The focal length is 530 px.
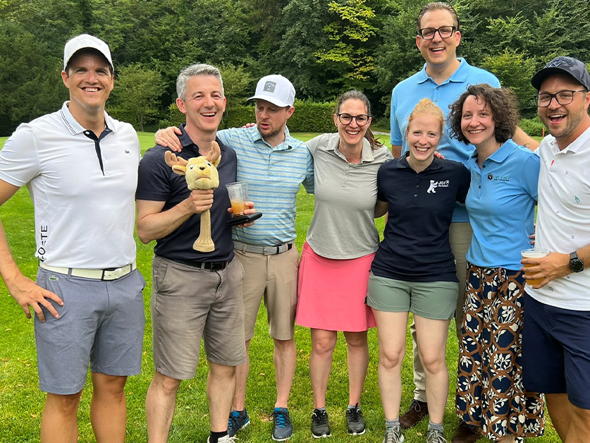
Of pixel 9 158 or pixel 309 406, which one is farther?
pixel 309 406

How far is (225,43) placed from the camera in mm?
50126

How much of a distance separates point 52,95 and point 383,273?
4397cm

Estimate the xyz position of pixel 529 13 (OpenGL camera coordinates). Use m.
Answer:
(22.19, 19.62, -49.86)

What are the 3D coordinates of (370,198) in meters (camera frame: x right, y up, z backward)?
(0.57, 0.17, -3.99)

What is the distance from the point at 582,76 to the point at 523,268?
1.12m

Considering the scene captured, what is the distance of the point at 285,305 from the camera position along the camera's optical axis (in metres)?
4.22

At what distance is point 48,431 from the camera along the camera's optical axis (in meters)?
3.16

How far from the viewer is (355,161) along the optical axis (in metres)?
4.08

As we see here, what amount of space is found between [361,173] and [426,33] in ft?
4.26

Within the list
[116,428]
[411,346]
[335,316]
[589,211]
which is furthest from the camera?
[411,346]

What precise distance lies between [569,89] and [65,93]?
155 feet

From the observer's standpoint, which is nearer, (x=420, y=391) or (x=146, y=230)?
(x=146, y=230)

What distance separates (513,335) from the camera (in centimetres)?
353

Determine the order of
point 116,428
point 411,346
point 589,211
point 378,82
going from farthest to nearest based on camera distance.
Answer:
point 378,82 → point 411,346 → point 116,428 → point 589,211

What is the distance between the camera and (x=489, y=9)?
163 feet

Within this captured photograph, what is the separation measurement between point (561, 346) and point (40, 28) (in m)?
56.5

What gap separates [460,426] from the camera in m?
4.18

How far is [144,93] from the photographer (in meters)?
41.3

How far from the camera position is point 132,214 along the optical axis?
131 inches

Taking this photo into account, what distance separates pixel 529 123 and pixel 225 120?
849 inches

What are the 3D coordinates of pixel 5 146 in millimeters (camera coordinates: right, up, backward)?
(-1607, 417, -2993)

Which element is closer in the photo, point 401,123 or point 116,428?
point 116,428
